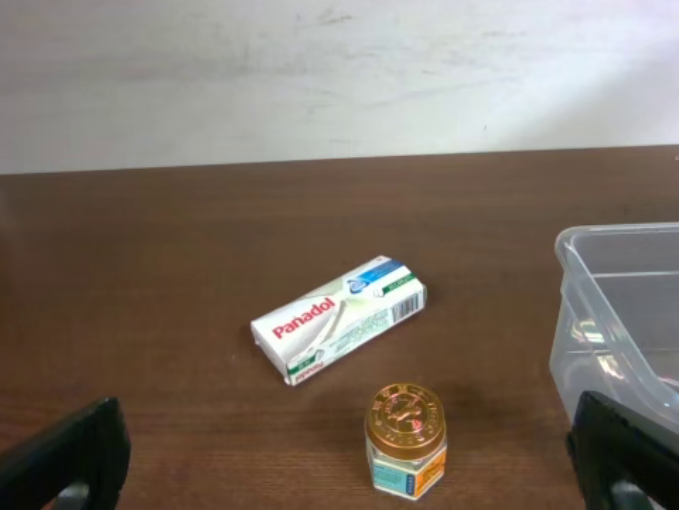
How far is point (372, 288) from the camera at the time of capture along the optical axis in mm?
340

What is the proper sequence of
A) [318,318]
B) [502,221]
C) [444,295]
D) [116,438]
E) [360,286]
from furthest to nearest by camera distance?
[502,221]
[444,295]
[360,286]
[318,318]
[116,438]

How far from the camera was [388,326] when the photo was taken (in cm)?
34.2

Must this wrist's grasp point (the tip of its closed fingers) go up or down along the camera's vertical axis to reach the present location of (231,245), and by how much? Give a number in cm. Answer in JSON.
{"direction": "up", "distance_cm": 4.3}

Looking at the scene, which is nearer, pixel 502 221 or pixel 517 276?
pixel 517 276

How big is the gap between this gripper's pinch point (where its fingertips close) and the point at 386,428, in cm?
13.7

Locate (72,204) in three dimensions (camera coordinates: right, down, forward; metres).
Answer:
(-0.324, -0.061, 0.567)

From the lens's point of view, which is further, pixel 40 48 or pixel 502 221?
pixel 40 48

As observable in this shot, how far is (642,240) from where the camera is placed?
259 millimetres

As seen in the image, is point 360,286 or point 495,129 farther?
point 495,129

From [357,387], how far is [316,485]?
71 mm

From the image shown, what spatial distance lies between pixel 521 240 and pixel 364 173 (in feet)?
0.735

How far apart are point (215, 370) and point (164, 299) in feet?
0.343

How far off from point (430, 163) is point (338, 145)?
12.5 centimetres

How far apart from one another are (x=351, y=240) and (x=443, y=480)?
0.828 ft

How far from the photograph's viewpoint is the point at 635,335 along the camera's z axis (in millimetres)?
299

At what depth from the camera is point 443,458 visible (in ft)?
0.761

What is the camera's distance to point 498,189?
520mm

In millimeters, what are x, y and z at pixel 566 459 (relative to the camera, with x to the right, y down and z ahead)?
(127, 115, 251)

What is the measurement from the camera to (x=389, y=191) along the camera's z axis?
53.5cm

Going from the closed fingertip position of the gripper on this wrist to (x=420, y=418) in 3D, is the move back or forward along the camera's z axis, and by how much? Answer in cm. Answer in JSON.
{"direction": "forward", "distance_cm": 12.7}

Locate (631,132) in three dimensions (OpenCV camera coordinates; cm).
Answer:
(38.2, -16.0, 58.4)

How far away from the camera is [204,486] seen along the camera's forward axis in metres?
0.256

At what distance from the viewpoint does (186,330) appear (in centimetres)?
36.4

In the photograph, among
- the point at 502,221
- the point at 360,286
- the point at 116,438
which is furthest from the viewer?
the point at 502,221

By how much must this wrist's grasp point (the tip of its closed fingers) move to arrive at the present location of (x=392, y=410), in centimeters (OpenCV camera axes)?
(2.4, 4.3, 13.2)

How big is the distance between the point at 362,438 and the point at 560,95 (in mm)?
500
